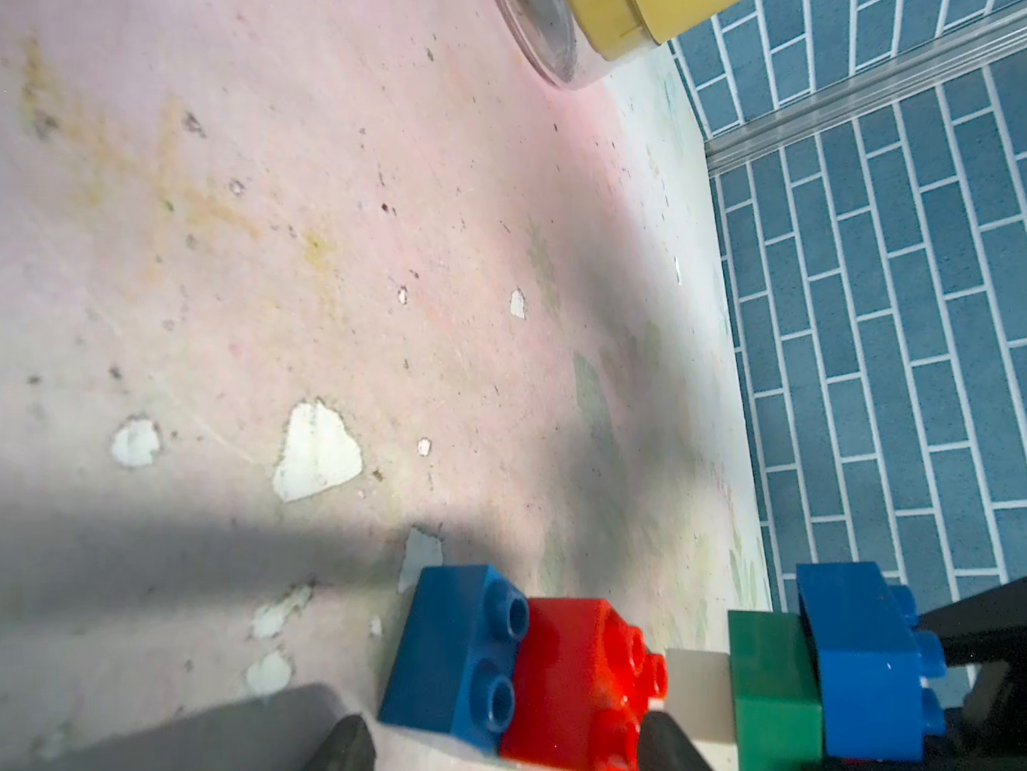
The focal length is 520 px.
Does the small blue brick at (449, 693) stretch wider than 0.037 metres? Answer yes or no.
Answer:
No
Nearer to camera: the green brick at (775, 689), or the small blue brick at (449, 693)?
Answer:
The small blue brick
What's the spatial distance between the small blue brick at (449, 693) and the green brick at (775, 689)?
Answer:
8.6 centimetres
